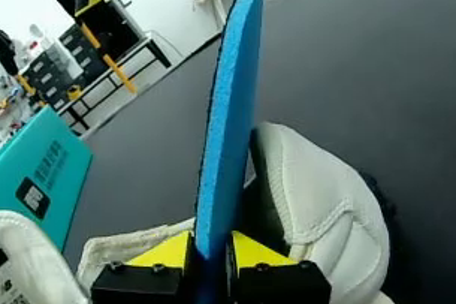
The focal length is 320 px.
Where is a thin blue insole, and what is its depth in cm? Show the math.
Location: (229, 98)
Opposite edges: (203, 161), (246, 167)
Apparent size = sqrt((246 - 203)^2 + (167 - 161)^2) = 43 px
Real size ≈ 1.5 cm
Depth = focal length * real size / apparent size = 320 * 1.5 / 43 = 11.2 cm
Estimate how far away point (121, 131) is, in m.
0.704
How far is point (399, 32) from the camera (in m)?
0.334
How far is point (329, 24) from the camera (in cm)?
47.8
